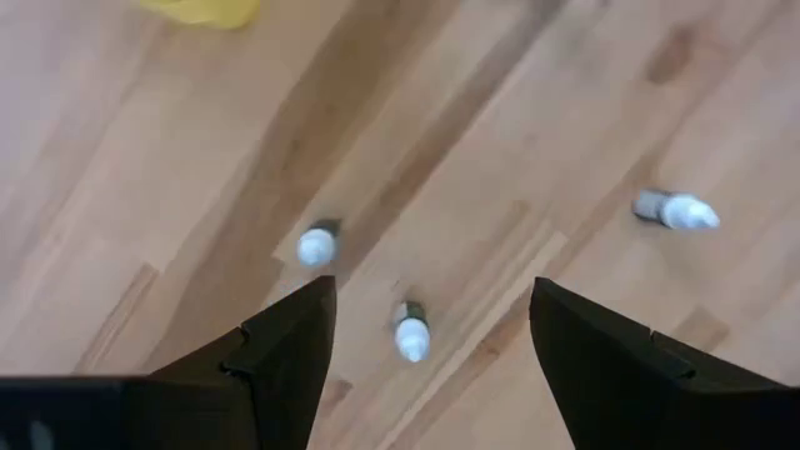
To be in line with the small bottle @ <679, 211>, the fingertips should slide 128 mm right.
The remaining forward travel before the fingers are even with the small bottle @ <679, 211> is 96 mm.
